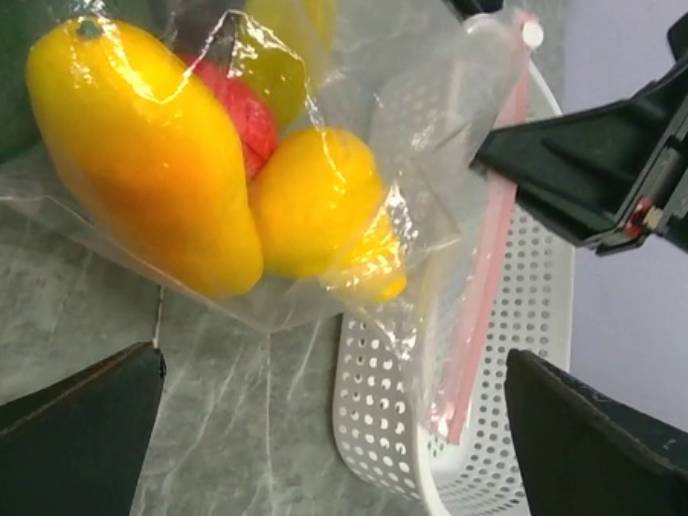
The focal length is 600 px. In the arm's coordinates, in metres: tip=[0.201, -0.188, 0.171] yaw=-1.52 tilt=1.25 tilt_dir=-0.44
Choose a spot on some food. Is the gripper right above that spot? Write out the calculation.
Food: pixel (142, 144)
Going straight down, the gripper lands at: (21, 354)
Gap right in the image ≈ -0.016 m, after correcting for the viewing angle (in raw pixels, the point is right of the landing spot)
Gap up in the image ≈ 0.063 m
Image right, in the arm's axes = (cos(yaw), sin(yaw)) = (cos(-1.52), sin(-1.52)) = (0.051, -0.999)
Image up, in the arm's axes = (-sin(yaw), cos(yaw)) = (0.999, 0.051)
Move = gap right × image right + gap up × image up = -0.016 × (0.051, -0.999) + 0.063 × (0.999, 0.051) = (0.062, 0.019) m
Goal = tip + move = (0.201, -0.188) + (0.062, 0.019) = (0.263, -0.169) m
Distance to move = √(0.062² + 0.019²) = 0.065 m
Lined up (within 0.02 m)? 0.065 ≥ 0.02, so no
